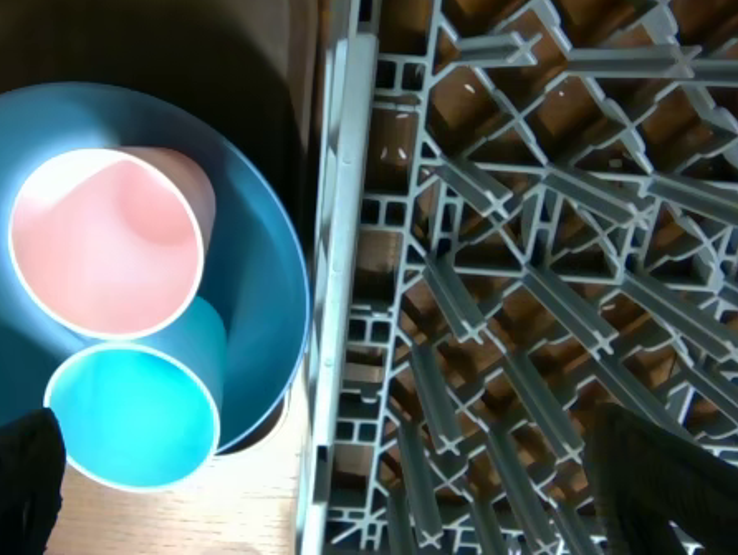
**Which of the gripper's sides, left or right, faces away from the small pink cup at x=115, y=206 from the wrist camera's view?**
right

**Suppose the image were accidentally flipped left-to-right. On which side of centre would the light blue cup at x=134, y=391 then be, left or right?**
right

**For someone standing behind the camera and looking the same way, is the small pink cup at x=115, y=206 to their right or left?**
left

